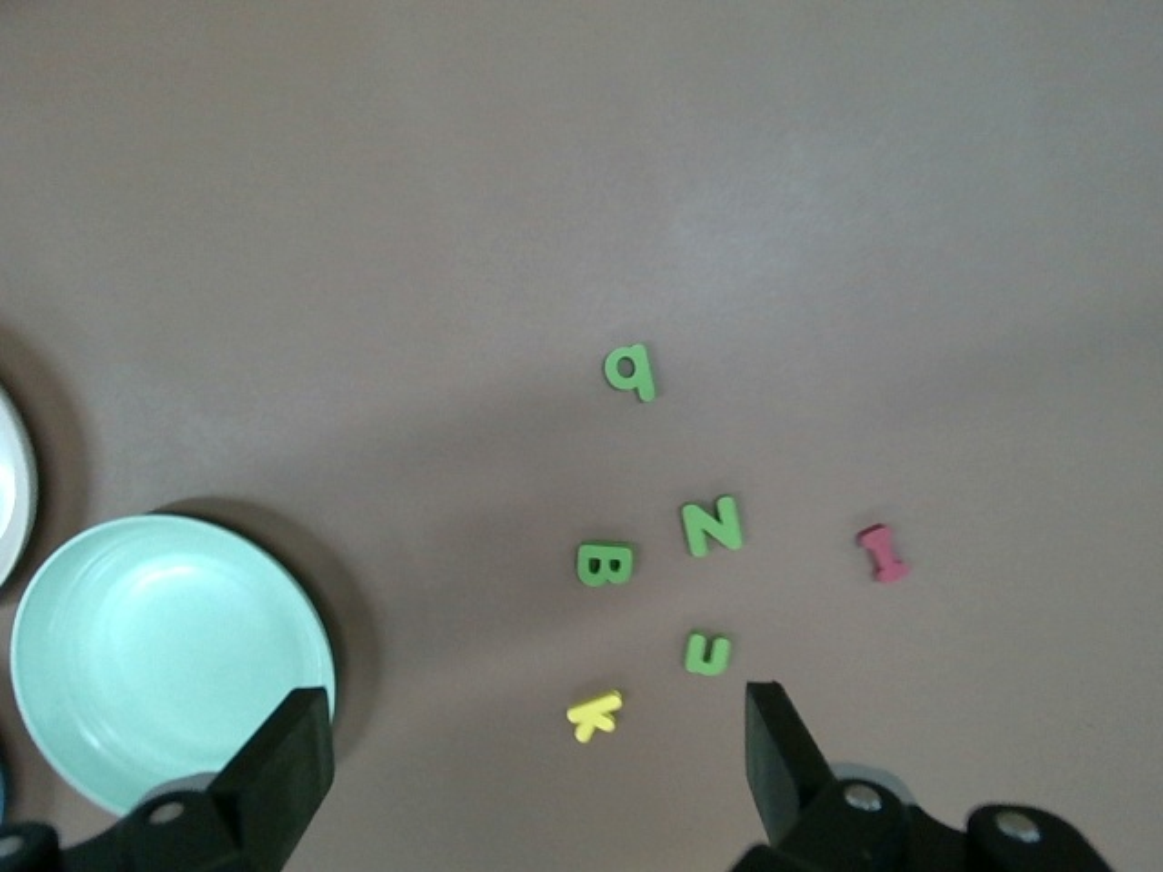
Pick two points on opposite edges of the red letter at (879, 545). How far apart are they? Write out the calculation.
Real span ≈ 3.4 cm
Edge pixels: (870, 527), (896, 579)
Apparent span = sqrt((896 - 870)^2 + (579 - 527)^2) = 58 px
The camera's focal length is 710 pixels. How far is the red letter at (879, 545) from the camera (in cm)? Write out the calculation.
Depth = focal length * real span / apparent span = 710 * 3.4 / 58 = 41.6 cm
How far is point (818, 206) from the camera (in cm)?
37.8
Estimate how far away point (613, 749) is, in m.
0.432
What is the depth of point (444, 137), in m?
0.383
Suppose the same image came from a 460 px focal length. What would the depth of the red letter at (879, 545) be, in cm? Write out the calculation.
Depth = focal length * real span / apparent span = 460 * 3.4 / 58 = 27.0 cm
